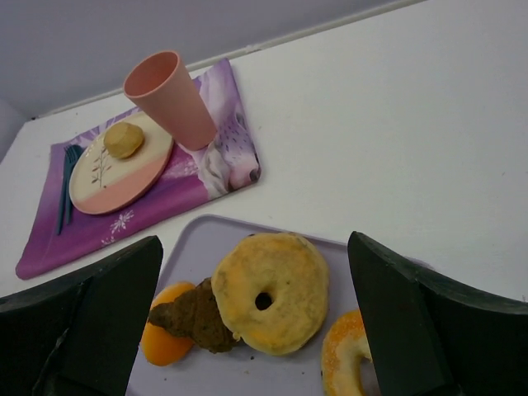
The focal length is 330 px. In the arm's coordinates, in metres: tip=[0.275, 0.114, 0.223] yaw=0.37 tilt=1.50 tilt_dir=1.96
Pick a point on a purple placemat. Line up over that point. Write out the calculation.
Purple placemat: pixel (204, 175)
Where the gripper would land: (335, 329)
Error right in the picture: about -0.153 m
Error up in the picture: about 0.222 m
Picture right, in the arm's axes = (cos(yaw), sin(yaw)) = (cos(0.37), sin(0.37)) = (0.932, 0.362)
Picture up, in the arm's axes = (-sin(yaw), cos(yaw)) = (-0.362, 0.932)
Move = error right * picture right + error up * picture up = -0.153 * (0.932, 0.362) + 0.222 * (-0.362, 0.932) = (-0.223, 0.152) m
Goal = tip + move = (0.275, 0.114) + (-0.223, 0.152) = (0.052, 0.266) m
Distance to move = sqrt((-0.223)^2 + 0.152^2) = 0.270 m
Lined up before moving (within 0.02 m)? 0.270 >= 0.02, so no
